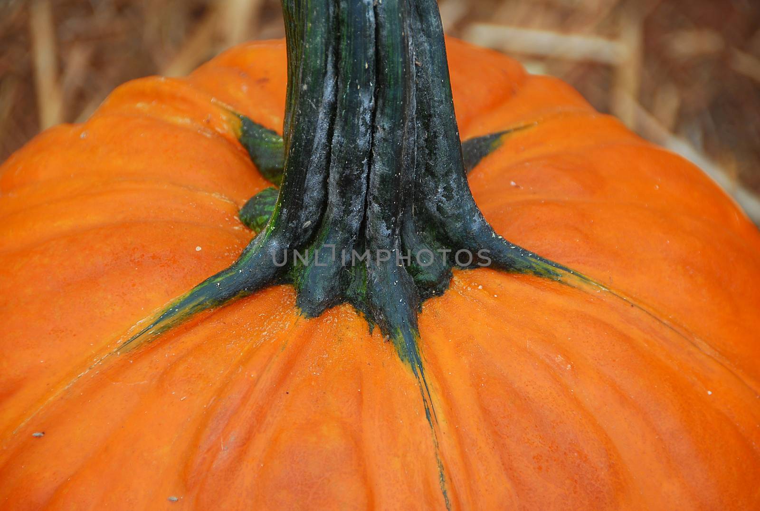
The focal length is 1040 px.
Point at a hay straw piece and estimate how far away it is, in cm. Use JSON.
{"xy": [546, 43], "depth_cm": 48.4}
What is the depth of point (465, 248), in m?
0.238
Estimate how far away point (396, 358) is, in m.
0.226
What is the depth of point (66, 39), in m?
0.465
